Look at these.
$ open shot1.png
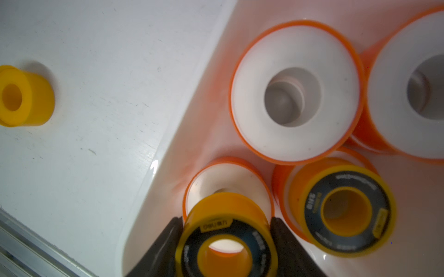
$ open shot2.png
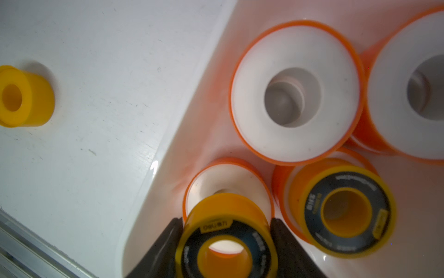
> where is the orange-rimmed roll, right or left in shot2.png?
right
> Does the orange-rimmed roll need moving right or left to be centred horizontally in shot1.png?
left
